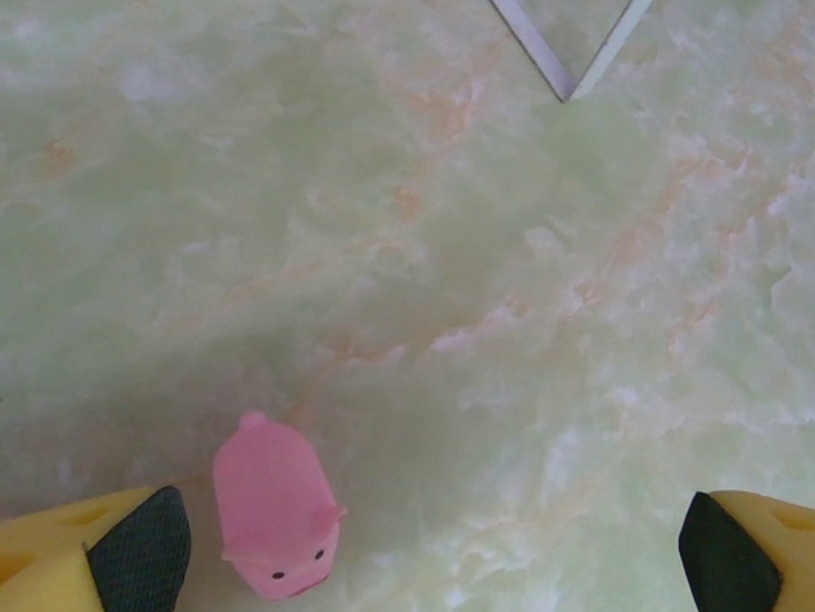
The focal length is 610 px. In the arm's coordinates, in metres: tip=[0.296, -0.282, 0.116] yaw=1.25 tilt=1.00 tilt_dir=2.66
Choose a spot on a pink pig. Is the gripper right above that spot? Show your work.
Pink pig: pixel (281, 512)
Going straight down, the gripper lands at: (356, 534)
Offset right in the image ≈ -0.023 m
Offset up in the image ≈ 0.003 m
Image right, in the arm's axes = (cos(yaw), sin(yaw)) = (cos(1.25), sin(1.25)) = (0.315, 0.949)
Image up, in the arm's axes = (-sin(yaw), cos(yaw)) = (-0.949, 0.315)
Move = offset right × image right + offset up × image up = -0.023 × (0.315, 0.949) + 0.003 × (-0.949, 0.315) = (-0.010, -0.021) m
Goal = tip + move = (0.296, -0.282) + (-0.010, -0.021) = (0.286, -0.303) m
Length of the move = √((-0.010)² + (-0.021)²) = 0.023 m
Lined up (within 0.02 m)? 0.023 ≥ 0.02, so no
